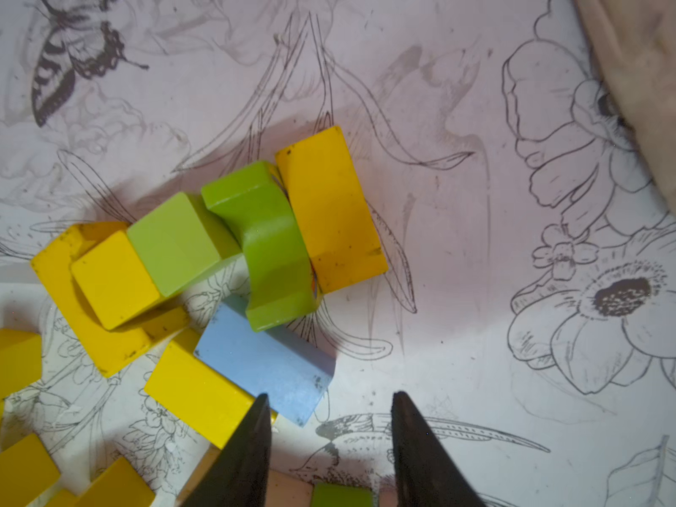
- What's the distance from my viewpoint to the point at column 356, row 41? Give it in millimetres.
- Approximately 126 millimetres.
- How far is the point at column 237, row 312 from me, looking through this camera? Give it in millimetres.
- Approximately 128 millimetres.
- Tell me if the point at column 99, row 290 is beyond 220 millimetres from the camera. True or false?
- False.
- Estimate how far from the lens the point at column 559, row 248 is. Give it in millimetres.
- Approximately 129 millimetres.
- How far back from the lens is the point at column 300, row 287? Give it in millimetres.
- Approximately 112 millimetres.
